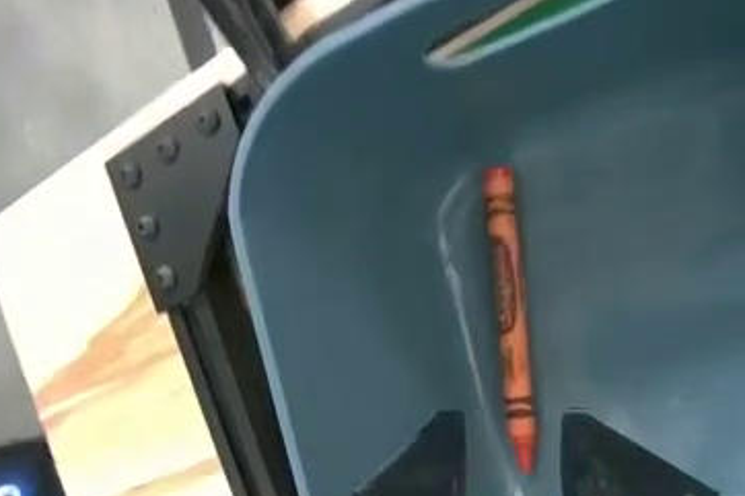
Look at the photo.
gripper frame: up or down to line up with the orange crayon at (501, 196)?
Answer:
up
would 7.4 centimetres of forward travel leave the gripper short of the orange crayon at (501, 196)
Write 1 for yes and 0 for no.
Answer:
1
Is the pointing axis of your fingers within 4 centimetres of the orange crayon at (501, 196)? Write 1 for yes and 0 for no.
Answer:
1
